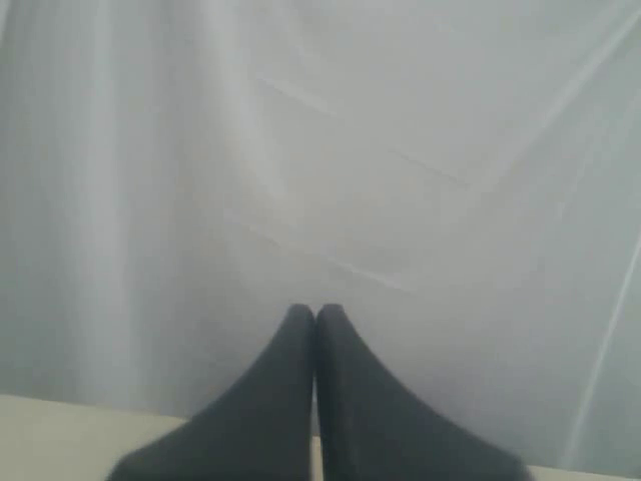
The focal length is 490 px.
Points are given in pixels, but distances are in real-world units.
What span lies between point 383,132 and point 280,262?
265 millimetres

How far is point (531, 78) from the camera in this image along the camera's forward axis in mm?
867

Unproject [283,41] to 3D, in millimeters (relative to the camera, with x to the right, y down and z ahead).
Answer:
(-52, -263, 738)

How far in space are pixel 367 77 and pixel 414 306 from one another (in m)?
0.38

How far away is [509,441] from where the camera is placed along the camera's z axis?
3.025ft

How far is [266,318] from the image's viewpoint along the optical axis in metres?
0.75

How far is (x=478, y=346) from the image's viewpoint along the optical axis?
0.88 meters

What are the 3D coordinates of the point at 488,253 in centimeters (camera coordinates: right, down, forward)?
(29.9, 6.1, 87.2)

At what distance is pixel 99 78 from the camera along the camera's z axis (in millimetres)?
659

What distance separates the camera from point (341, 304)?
79.0 centimetres

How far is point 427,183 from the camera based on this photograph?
32.55 inches

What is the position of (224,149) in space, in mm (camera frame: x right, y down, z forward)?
(-137, -100, 719)

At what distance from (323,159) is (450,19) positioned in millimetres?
317

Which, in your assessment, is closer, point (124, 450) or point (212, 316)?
point (124, 450)

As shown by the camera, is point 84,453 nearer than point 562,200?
Yes

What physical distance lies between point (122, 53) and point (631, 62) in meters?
0.87

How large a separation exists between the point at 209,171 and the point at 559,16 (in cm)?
65.5

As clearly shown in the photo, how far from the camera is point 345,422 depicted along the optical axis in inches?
2.74

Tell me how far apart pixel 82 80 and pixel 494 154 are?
2.145ft

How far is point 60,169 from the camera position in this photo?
659 millimetres

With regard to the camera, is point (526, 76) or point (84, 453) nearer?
point (84, 453)
